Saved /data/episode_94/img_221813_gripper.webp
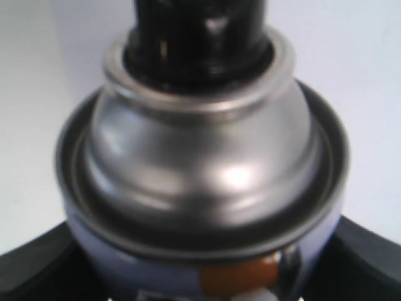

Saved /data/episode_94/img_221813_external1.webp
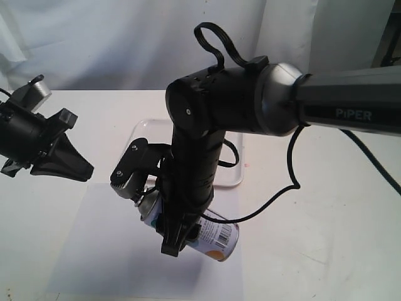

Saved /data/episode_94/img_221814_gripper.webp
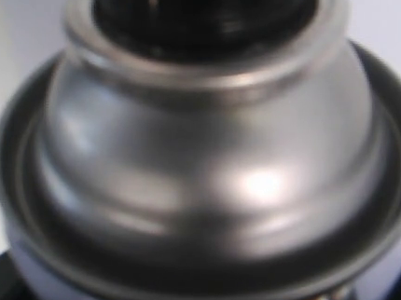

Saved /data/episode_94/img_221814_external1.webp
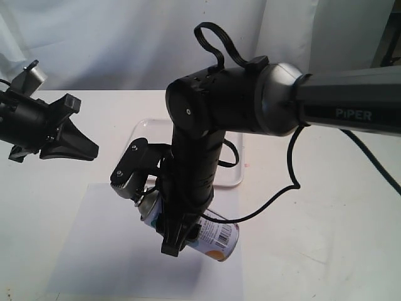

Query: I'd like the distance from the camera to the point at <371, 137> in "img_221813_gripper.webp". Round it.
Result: 8 inches or so.
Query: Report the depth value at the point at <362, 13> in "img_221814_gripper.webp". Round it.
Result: Roughly 7 inches from the viewpoint.
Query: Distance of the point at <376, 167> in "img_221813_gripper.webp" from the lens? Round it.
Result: Approximately 8 inches.
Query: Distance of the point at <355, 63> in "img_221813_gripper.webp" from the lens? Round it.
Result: I'd say 7 inches.
